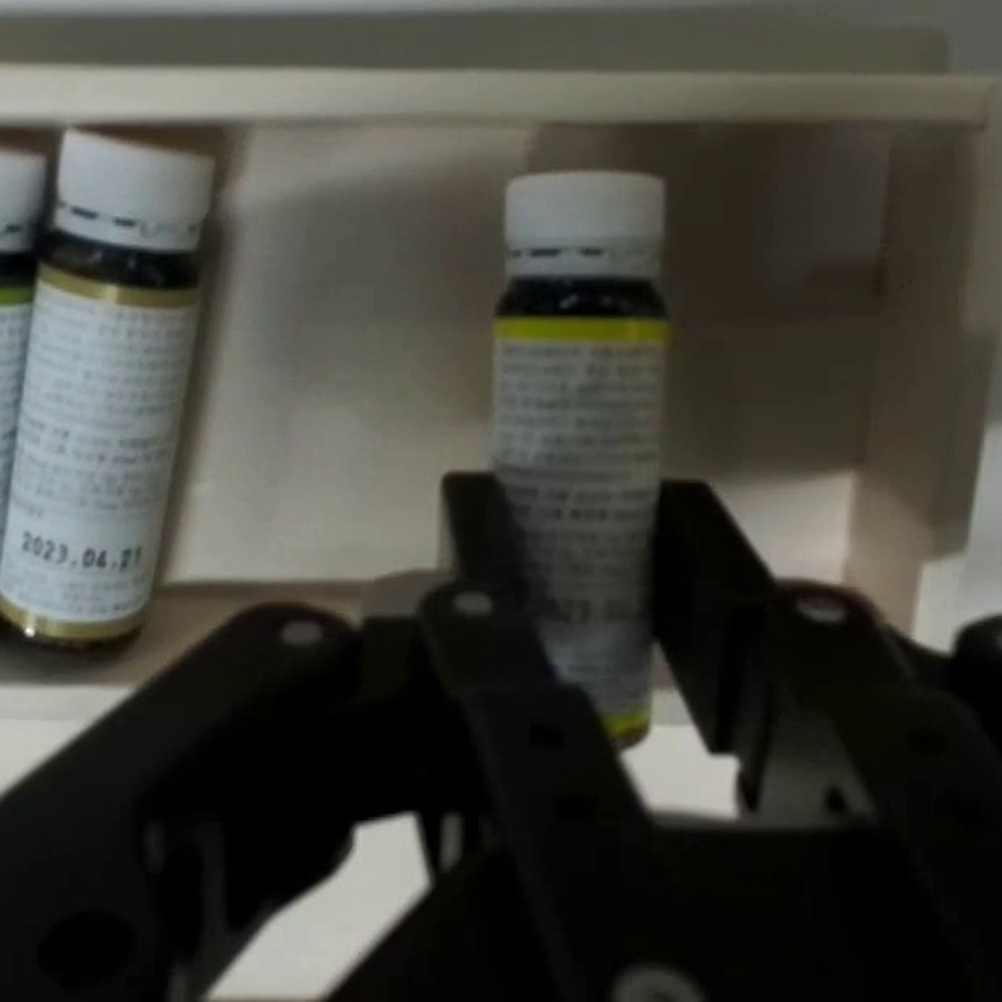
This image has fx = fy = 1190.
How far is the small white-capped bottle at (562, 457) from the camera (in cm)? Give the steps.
Actual size ≈ 2.3 cm
Edge pixels: (490, 454), (662, 462)
Size in the image = √((662 - 490)² + (462 - 454)²) = 172 px
Distance from the camera = focal length × actual size / size in the image = 1190 × 2.3 / 172 = 15.9 cm
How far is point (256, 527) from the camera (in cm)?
19.9
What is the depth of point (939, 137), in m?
0.167
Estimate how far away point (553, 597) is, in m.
0.156
